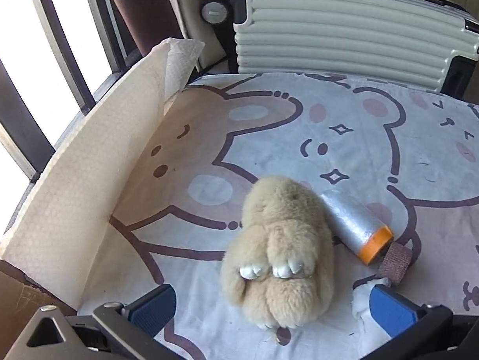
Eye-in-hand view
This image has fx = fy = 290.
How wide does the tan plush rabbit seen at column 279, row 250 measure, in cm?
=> 10.4
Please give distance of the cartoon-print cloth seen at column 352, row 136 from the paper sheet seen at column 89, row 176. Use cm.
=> 37.0
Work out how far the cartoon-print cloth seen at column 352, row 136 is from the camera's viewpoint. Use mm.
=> 427
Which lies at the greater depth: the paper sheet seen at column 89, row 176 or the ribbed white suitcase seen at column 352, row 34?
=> ribbed white suitcase
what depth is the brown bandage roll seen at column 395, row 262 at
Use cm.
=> 27.1
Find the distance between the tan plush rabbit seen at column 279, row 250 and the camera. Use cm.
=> 25.0
